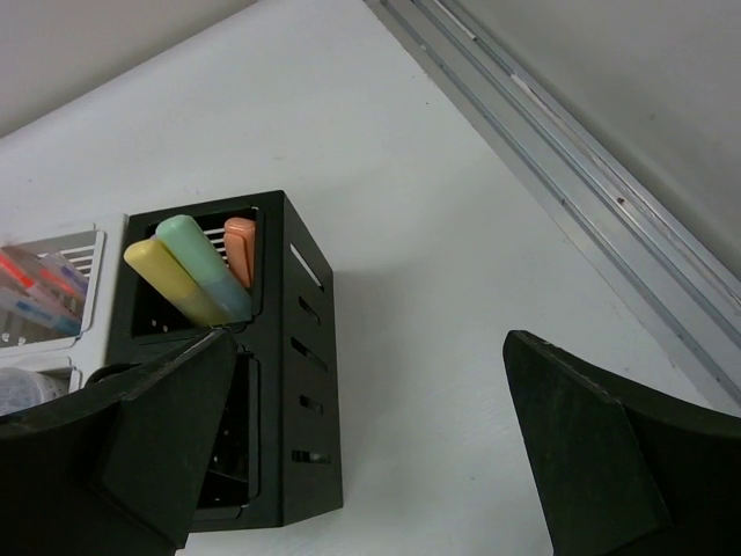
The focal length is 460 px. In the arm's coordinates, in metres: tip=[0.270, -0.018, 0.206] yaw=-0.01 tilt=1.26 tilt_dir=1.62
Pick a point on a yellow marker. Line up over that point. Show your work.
Yellow marker: pixel (147, 255)
Going straight down, the gripper lands at: (419, 413)
Offset right in the picture ≈ -0.142 m
Offset up in the picture ≈ 0.074 m
Picture right, in the arm's axes = (cos(yaw), sin(yaw)) = (cos(-0.01), sin(-0.01)) = (1.000, -0.010)
Picture up, in the arm's axes = (-sin(yaw), cos(yaw)) = (0.010, 1.000)
Move = offset right × picture right + offset up × picture up = -0.142 × (1.000, -0.010) + 0.074 × (0.010, 1.000) = (-0.141, 0.075) m
Target = tip + move = (0.270, -0.018) + (-0.141, 0.075) = (0.129, 0.057) m
Length of the move = √((-0.141)² + 0.075²) = 0.160 m
Already lined up (within 0.02 m)? 0.160 ≥ 0.02, so no
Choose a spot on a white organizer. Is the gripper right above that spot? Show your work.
White organizer: pixel (90, 243)
Going straight down, the gripper lands at: (419, 413)
Offset right in the picture ≈ -0.209 m
Offset up in the picture ≈ 0.101 m
Picture right, in the arm's axes = (cos(yaw), sin(yaw)) = (cos(-0.01), sin(-0.01)) = (1.000, -0.010)
Picture up, in the arm's axes = (-sin(yaw), cos(yaw)) = (0.010, 1.000)
Move = offset right × picture right + offset up × picture up = -0.209 × (1.000, -0.010) + 0.101 × (0.010, 1.000) = (-0.208, 0.103) m
Target = tip + move = (0.270, -0.018) + (-0.208, 0.103) = (0.062, 0.085) m
Length of the move = √((-0.208)² + 0.103²) = 0.232 m
Lined up (within 0.02 m)? 0.232 ≥ 0.02, so no
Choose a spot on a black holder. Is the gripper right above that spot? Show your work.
Black holder: pixel (273, 475)
Going straight down, the gripper lands at: (419, 413)
Offset right in the picture ≈ -0.062 m
Offset up in the picture ≈ -0.043 m
Picture right, in the arm's axes = (cos(yaw), sin(yaw)) = (cos(-0.01), sin(-0.01)) = (1.000, -0.010)
Picture up, in the arm's axes = (-sin(yaw), cos(yaw)) = (0.010, 1.000)
Move = offset right × picture right + offset up × picture up = -0.062 × (1.000, -0.010) + (-0.043) × (0.010, 1.000) = (-0.062, -0.042) m
Target = tip + move = (0.270, -0.018) + (-0.062, -0.042) = (0.208, -0.060) m
Length of the move = √((-0.062)² + (-0.042)²) = 0.075 m
Lined up (within 0.02 m)? 0.075 ≥ 0.02, so no
